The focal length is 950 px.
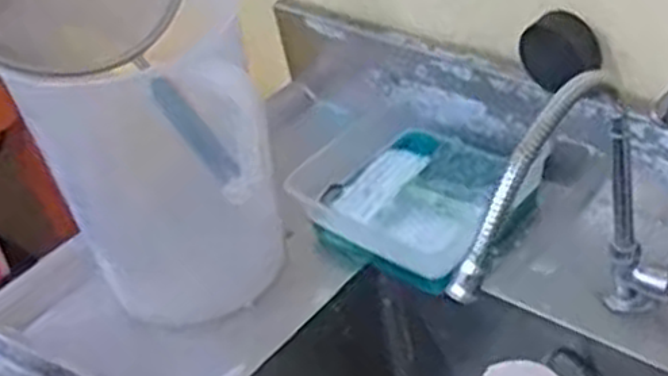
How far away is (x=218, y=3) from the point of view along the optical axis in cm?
79.8

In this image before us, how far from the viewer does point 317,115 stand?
1137 mm

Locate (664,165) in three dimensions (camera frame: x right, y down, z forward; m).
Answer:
(0.293, -0.020, 0.817)

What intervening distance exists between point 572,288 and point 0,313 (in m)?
0.526

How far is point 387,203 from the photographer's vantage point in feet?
3.017

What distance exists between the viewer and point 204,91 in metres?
0.785

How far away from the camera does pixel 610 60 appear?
82.0 centimetres

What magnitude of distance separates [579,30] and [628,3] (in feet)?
0.226

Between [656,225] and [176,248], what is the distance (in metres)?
0.435

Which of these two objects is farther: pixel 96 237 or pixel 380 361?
pixel 380 361

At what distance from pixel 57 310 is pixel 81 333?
35 mm

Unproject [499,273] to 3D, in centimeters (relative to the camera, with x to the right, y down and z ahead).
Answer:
(15.5, 8.0, 87.5)

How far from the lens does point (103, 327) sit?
91.8 cm

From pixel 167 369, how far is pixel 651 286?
0.433 metres

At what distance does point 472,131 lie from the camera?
0.959m

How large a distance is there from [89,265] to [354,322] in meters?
0.257

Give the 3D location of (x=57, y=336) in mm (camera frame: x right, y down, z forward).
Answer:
(-253, 138, 916)

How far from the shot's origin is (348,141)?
961 mm

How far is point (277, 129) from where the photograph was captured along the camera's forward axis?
1.143 meters
